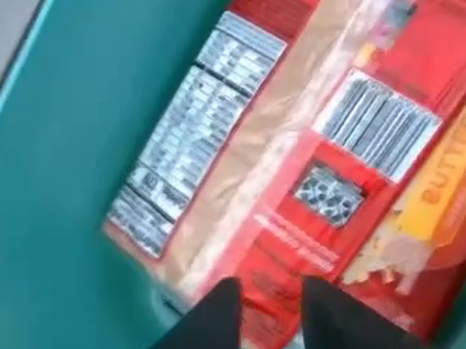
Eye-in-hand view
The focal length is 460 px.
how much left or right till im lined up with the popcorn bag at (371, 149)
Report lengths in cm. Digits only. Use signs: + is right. 4.1
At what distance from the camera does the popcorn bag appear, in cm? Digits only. 16.9
